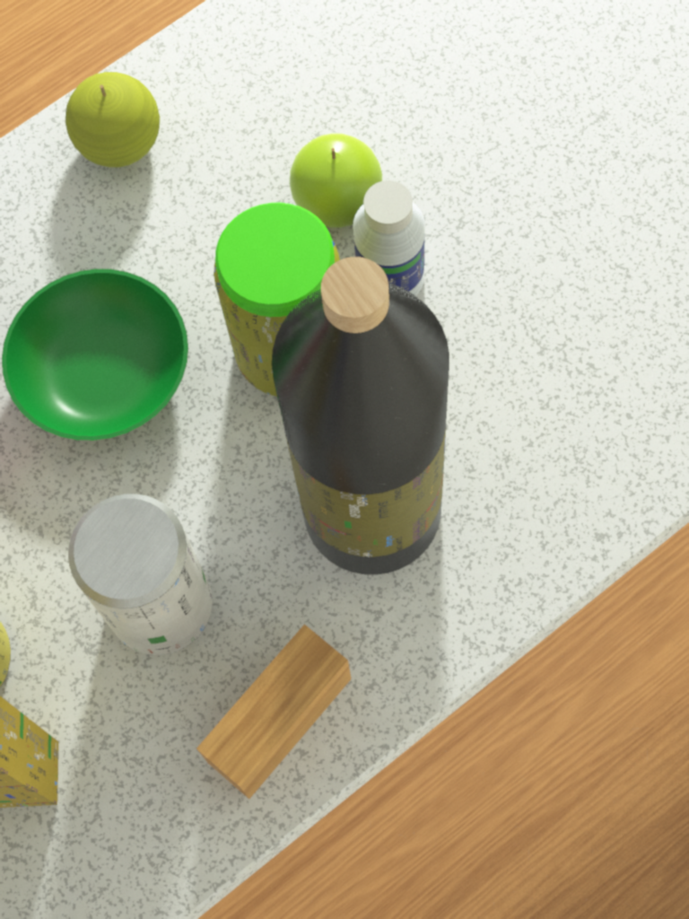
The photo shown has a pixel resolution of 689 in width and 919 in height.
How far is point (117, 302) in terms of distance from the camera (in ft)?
3.307

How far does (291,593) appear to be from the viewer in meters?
0.946

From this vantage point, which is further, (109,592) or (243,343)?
(243,343)

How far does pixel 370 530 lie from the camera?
86.2 cm

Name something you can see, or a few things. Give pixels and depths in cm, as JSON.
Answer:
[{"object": "can", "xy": [141, 573], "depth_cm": 82.8}]

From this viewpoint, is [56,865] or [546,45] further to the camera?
[546,45]

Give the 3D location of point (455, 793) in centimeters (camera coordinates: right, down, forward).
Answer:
(11.9, 36.0, 163.1)

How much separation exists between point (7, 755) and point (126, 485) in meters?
0.229

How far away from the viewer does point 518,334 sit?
1001mm

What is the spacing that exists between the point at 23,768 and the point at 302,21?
572 mm

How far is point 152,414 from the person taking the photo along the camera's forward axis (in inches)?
37.77

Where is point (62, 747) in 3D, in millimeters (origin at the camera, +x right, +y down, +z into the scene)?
(-171, 175, 919)

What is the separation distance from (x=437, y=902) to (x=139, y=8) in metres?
1.197

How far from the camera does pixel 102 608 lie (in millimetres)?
837

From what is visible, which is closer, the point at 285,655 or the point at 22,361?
the point at 285,655

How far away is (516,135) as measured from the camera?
3.457ft

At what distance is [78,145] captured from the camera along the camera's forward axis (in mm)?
1025

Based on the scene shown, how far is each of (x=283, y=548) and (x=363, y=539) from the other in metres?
0.093
